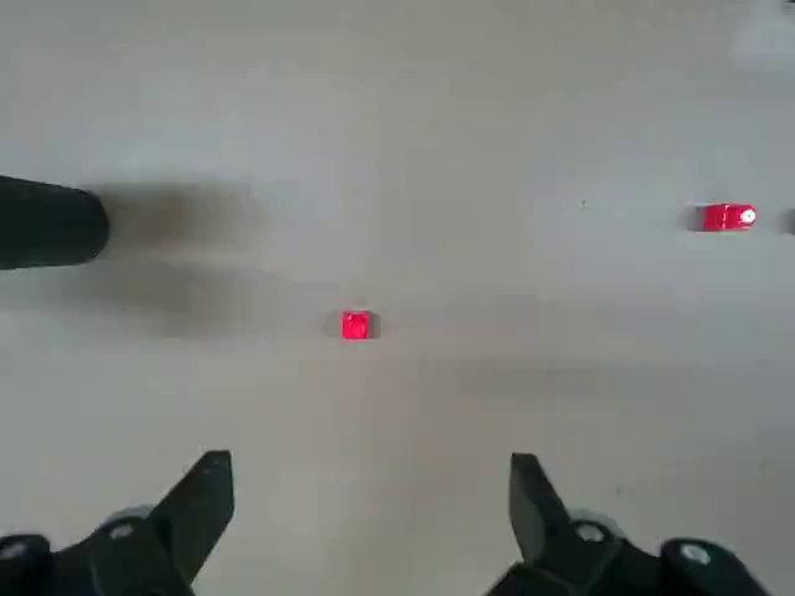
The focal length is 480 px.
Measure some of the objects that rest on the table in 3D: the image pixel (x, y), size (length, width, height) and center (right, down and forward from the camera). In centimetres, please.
1. red cube: [355, 325], [3.4, 3.4, 3.4], [-5.1, 3.3, 61.0] cm

